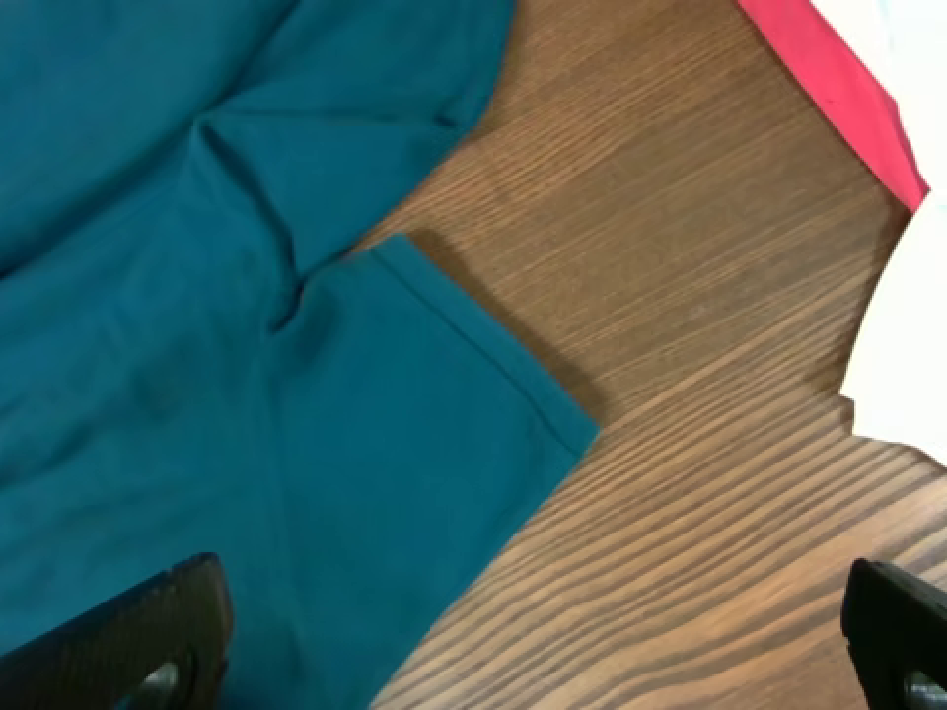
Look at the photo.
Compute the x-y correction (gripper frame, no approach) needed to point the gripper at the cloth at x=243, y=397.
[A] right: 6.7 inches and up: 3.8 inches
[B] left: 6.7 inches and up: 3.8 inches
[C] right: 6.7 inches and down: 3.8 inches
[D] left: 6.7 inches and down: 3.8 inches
D
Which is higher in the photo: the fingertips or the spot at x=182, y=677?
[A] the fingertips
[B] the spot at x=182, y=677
A
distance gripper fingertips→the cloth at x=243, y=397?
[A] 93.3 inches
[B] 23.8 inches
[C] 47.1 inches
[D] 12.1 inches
D
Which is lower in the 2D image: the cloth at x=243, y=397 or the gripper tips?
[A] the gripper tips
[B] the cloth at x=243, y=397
A
